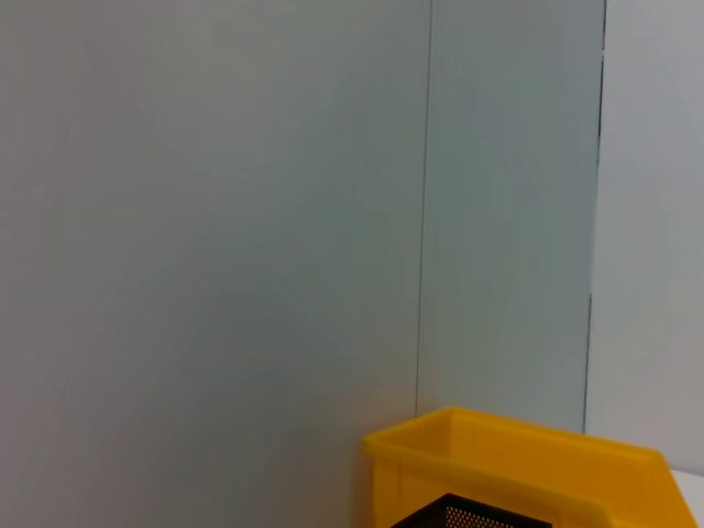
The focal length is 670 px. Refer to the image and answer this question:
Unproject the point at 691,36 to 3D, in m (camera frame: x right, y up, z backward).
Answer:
(0.430, 0.285, -0.836)

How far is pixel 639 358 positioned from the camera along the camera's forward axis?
86.7 cm

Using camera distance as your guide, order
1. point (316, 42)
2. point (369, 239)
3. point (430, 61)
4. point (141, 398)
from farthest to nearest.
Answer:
1. point (430, 61)
2. point (369, 239)
3. point (316, 42)
4. point (141, 398)

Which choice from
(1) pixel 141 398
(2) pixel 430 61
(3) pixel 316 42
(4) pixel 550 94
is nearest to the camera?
(1) pixel 141 398

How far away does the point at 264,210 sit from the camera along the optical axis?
1.458 ft

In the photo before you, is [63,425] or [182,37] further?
[182,37]

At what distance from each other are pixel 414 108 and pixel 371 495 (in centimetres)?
32.6

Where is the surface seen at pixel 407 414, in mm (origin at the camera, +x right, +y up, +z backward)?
(56, -129, -587)

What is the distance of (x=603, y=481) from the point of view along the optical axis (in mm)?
540

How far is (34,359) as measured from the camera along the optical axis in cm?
33.4

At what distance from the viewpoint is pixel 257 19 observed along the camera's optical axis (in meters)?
0.433

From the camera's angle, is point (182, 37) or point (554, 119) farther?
point (554, 119)

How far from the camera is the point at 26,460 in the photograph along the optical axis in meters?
0.334

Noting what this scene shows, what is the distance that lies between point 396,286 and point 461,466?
0.159 meters

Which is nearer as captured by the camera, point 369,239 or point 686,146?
point 369,239

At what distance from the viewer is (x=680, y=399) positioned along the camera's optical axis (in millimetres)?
842

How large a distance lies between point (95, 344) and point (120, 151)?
0.105 metres

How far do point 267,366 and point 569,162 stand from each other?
53.5cm

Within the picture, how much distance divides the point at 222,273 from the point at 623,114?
2.191ft

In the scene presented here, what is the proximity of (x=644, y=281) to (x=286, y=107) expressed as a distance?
0.602 m

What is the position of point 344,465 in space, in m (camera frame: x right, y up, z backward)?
(0.001, -0.155, -0.523)

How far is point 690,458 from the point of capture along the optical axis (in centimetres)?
83.8

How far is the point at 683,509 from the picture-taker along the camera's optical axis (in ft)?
1.662
